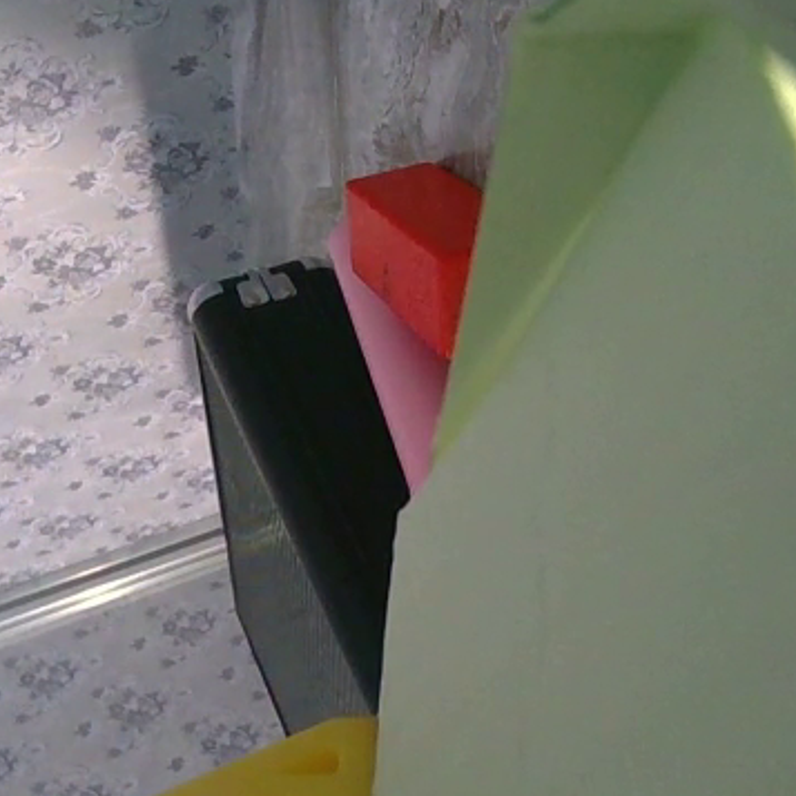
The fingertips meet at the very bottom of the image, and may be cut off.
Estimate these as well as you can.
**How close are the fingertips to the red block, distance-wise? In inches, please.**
Looks like 6.4 inches.

